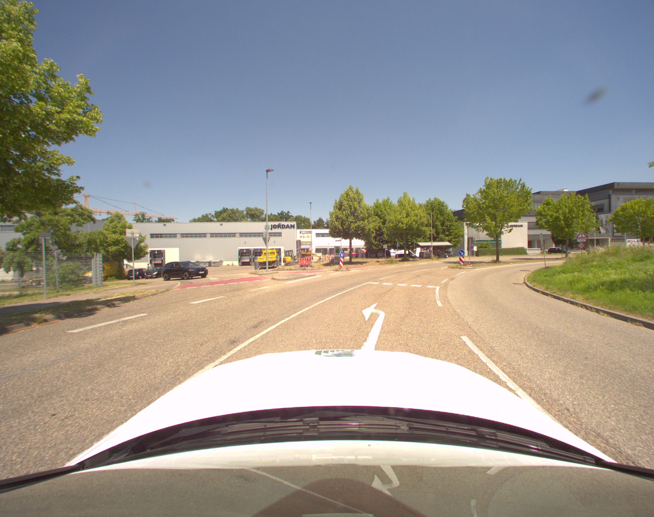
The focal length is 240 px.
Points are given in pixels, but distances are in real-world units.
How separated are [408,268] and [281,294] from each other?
649 inches

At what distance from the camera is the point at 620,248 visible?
15.7 metres

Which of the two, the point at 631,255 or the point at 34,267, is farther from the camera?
the point at 34,267

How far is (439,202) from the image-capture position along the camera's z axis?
46.0m

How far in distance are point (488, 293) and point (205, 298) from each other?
10789mm

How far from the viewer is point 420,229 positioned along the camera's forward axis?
32.1 metres

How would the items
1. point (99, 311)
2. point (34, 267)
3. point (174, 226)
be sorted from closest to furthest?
point (99, 311)
point (34, 267)
point (174, 226)

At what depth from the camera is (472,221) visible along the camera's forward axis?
27.6 m

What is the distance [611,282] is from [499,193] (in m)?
20.3

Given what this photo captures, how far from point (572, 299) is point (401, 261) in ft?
81.3

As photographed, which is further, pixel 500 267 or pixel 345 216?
pixel 345 216

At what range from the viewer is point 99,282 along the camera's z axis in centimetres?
1533

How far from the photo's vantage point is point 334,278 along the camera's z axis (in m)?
15.9

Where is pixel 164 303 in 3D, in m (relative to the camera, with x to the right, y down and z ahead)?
(-5.54, 1.51, 8.13)

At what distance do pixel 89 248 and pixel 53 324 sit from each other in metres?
21.9

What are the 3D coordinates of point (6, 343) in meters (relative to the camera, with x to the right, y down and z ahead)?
(-5.74, 1.50, 4.32)

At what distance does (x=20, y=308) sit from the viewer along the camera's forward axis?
7933 mm

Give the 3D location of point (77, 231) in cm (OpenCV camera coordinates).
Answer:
(-2197, -217, 2119)

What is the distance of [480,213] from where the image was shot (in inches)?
1100

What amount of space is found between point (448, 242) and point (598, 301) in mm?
35886

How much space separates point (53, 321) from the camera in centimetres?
580

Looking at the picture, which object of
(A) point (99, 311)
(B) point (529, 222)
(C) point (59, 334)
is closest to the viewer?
(C) point (59, 334)

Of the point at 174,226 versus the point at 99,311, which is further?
the point at 174,226
